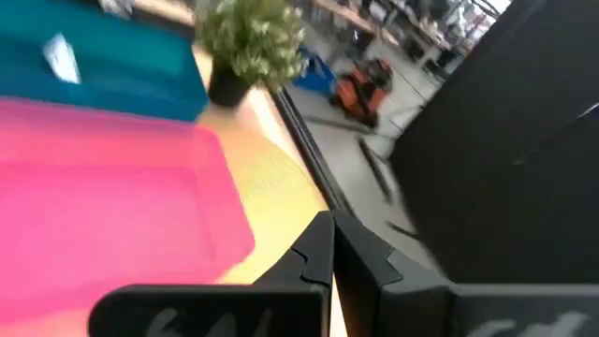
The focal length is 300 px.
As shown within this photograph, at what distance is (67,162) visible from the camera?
0.33m

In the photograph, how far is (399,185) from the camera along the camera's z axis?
2.52 m

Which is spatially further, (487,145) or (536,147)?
(487,145)

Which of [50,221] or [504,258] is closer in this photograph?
[50,221]

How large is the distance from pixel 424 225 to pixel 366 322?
7.595 feet

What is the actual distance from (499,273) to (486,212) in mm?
357

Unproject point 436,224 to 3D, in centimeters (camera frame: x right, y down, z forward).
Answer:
(94.1, 38.0, 210.5)

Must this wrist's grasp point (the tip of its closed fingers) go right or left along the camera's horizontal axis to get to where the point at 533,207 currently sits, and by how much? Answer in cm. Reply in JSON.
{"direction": "right", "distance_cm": 122.8}

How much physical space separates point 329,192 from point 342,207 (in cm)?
3.4

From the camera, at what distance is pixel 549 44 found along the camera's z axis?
5.649 ft

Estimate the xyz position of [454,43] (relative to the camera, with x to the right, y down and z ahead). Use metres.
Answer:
(2.297, -1.893, 4.523)

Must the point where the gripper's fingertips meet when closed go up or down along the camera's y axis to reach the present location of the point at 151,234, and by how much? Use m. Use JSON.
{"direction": "down", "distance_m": 0.052}

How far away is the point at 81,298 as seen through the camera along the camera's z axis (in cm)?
25.7

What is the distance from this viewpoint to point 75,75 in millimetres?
394

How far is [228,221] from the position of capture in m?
0.34

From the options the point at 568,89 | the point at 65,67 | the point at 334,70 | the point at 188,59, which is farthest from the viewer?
the point at 334,70

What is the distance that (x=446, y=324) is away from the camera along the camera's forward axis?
0.04 metres

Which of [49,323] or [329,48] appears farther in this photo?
[329,48]

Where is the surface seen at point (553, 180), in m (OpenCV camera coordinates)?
(1.304, 0.055, 1.554)

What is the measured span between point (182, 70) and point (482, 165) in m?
1.96

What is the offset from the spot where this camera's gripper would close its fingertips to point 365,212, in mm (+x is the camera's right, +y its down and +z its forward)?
(419, 266, 1928)

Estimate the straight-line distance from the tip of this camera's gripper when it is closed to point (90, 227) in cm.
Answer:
29.3

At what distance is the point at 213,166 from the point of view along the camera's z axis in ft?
1.22

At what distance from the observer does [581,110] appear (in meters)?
1.52

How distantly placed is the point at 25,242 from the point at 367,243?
12.64 inches

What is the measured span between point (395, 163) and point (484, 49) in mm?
1055

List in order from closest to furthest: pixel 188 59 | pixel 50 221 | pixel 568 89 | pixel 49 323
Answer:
pixel 49 323
pixel 50 221
pixel 188 59
pixel 568 89
